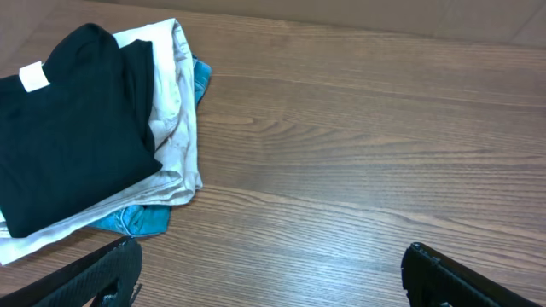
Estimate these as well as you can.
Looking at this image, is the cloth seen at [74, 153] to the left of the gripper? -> yep
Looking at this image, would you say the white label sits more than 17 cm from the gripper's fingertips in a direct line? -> yep
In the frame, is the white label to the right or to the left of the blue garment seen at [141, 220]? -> left
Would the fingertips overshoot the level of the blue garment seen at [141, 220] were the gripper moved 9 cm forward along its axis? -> nope
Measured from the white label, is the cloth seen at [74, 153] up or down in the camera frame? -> down
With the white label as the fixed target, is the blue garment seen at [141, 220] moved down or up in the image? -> up
